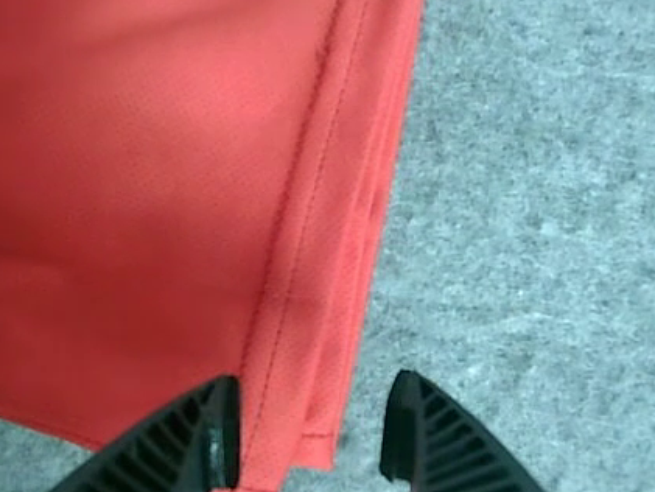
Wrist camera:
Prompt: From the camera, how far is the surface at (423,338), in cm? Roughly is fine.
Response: 18 centimeters

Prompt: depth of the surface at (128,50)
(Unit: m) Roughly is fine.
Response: 0.17 meters

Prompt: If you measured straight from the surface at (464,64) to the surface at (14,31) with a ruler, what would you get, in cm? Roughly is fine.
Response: 11 centimeters

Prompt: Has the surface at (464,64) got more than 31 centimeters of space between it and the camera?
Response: no

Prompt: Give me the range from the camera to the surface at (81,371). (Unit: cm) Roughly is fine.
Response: 15 centimeters

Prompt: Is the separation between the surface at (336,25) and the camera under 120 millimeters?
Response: no

